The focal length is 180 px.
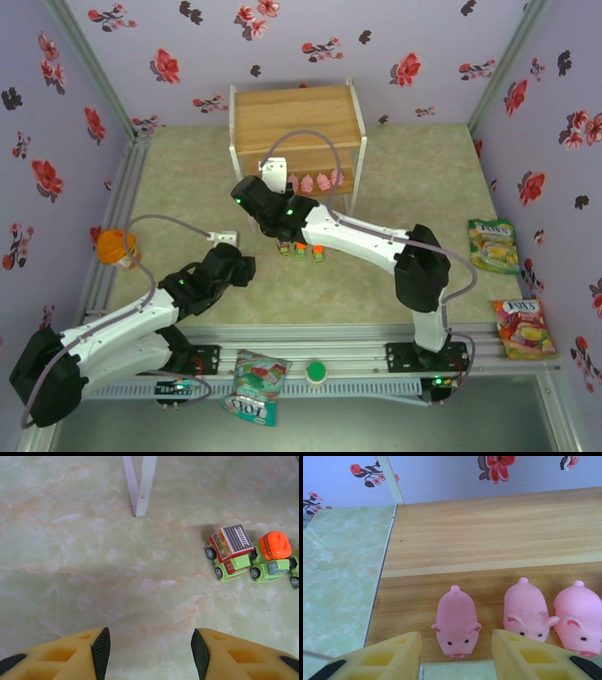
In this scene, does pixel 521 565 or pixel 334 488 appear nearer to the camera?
pixel 521 565

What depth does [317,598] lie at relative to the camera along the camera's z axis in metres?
0.36

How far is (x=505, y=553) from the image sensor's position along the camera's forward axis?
184 millimetres

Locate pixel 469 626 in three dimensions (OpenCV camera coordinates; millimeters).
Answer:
(10, 39, 121)

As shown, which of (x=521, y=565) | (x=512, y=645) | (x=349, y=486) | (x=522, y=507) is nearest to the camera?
(x=512, y=645)

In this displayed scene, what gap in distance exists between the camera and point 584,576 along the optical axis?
0.16 metres

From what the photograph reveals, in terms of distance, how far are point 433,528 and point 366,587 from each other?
23.1cm

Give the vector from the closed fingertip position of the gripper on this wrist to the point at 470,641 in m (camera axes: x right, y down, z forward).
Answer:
(0.009, 0.012, 0.028)

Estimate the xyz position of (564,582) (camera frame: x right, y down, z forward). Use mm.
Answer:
(99, 13, 160)

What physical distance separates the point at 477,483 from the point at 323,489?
1.565 feet

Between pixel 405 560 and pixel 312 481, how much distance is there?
48.2cm

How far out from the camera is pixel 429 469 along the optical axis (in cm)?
21.8

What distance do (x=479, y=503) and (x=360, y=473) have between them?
14.73 inches

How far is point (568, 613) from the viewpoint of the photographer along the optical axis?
0.12 m

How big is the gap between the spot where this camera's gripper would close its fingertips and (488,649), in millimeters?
53

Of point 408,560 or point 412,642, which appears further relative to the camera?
point 408,560

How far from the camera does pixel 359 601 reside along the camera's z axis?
0.35 m

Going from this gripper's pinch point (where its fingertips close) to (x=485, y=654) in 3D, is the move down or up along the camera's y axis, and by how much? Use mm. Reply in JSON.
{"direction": "down", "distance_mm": 27}

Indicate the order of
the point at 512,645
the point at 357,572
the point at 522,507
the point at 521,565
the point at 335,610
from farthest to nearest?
the point at 357,572, the point at 335,610, the point at 522,507, the point at 521,565, the point at 512,645

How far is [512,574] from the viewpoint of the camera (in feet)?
0.56

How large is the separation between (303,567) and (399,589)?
379mm

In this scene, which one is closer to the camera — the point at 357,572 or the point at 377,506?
the point at 357,572

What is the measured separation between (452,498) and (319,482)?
44.1 cm

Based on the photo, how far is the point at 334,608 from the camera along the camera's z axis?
0.34 m

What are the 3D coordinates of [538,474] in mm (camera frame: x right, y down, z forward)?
(106, -118, 225)

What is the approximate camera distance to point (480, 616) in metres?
0.15

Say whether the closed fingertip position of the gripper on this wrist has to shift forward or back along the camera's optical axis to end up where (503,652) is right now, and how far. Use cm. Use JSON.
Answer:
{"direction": "back", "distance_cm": 1.9}
